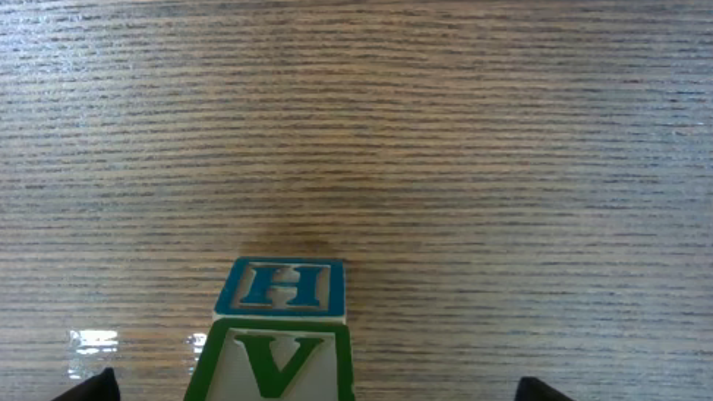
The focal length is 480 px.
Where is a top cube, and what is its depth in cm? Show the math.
Location: (278, 287)
Opposite edges: (224, 286), (344, 291)
Span in the image = sqrt((344 - 224)^2 + (291 - 286)^2) = 120 px
Real span: about 2.8 cm
Distance from the camera = focal length * real span / span in the image = 480 * 2.8 / 120 = 11.2 cm
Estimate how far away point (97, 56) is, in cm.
11.4
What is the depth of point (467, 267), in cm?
13.3
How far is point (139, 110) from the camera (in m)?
0.12
